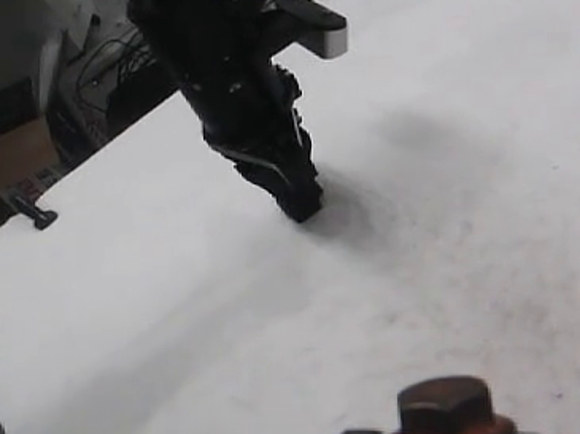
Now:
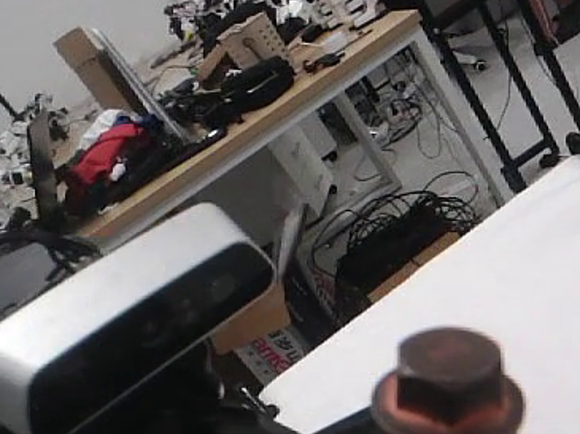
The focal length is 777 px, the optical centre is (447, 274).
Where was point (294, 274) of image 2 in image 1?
[59, 109]
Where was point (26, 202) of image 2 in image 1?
out of view
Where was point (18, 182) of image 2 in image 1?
out of view
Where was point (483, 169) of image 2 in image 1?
out of view
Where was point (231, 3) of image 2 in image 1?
out of view
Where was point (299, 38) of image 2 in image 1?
out of view
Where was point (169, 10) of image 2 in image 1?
out of view
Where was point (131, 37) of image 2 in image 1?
out of view
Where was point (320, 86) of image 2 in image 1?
out of view
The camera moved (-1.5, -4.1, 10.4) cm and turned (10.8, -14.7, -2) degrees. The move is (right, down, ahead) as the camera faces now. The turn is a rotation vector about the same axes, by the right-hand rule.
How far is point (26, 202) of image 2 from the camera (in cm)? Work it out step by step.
In image 1: out of view, so can't triangulate
Depth ≈ 222.2 cm
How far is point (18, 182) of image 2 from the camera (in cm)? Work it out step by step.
In image 1: out of view, so can't triangulate
Depth ≈ 229.2 cm
